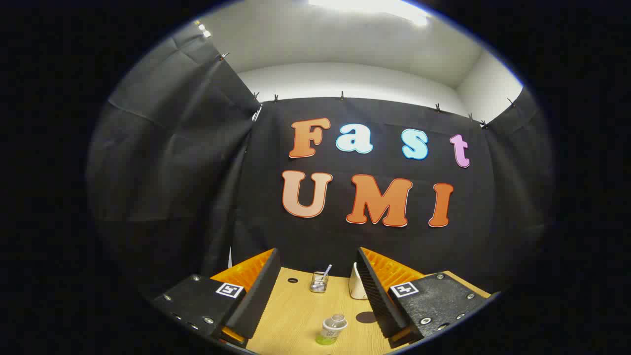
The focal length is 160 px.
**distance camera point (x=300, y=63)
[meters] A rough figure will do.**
around 1.47 m

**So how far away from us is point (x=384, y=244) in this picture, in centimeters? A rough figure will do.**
around 77 cm

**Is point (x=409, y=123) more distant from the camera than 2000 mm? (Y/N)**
N

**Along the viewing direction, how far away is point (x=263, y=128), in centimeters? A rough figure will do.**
around 110 cm

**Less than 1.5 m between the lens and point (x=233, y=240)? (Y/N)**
Y

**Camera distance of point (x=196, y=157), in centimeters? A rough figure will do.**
around 63 cm

